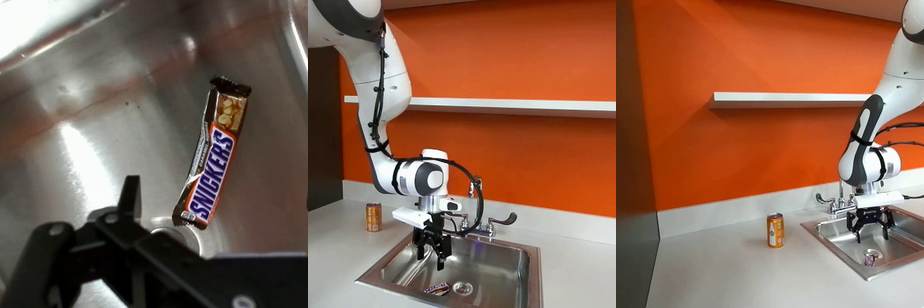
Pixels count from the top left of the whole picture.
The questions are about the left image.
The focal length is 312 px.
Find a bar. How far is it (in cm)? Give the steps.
Location: (215, 157)
Edge pixels: (192, 224), (232, 81)
Size in pixels = √((232 - 192)² + (224 - 81)²) = 148 px
Real size ≈ 12.2 cm
Depth = focal length · real size / size in pixels = 312 · 12.2 / 148 = 25.7 cm
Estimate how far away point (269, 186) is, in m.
0.269
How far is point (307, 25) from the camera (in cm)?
22.1
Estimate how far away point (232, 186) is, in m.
0.273
